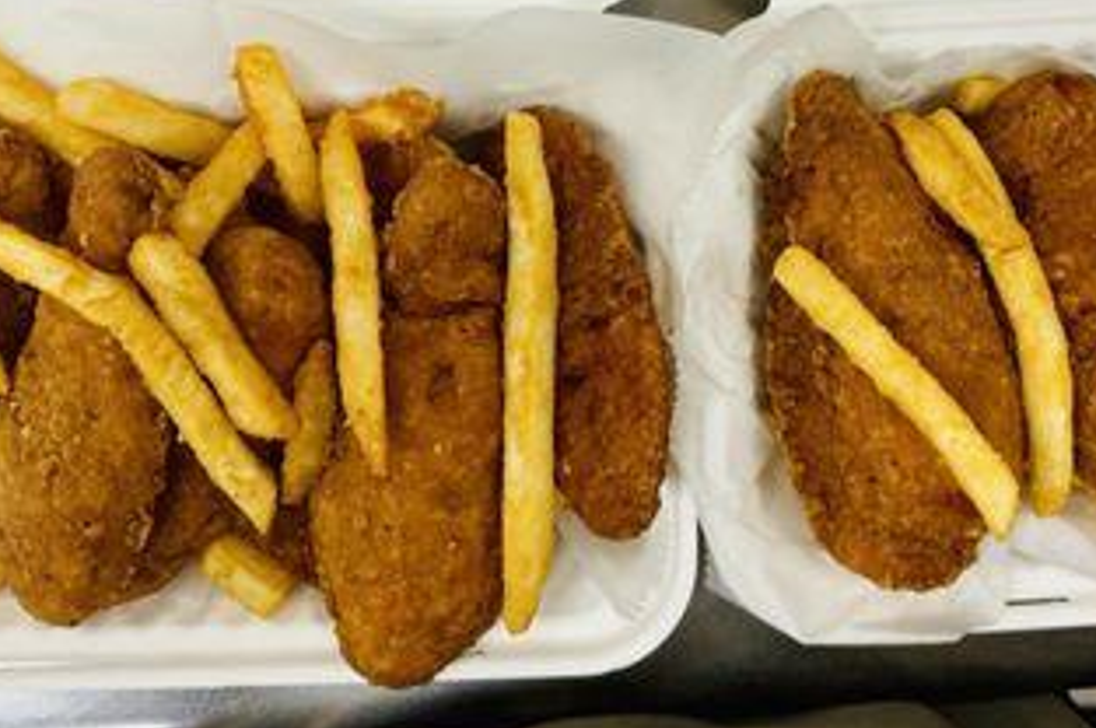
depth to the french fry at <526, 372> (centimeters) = 51
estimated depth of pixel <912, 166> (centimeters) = 53
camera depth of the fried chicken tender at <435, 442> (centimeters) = 51
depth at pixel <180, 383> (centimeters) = 50
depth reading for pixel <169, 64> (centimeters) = 56
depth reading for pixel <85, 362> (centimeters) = 50
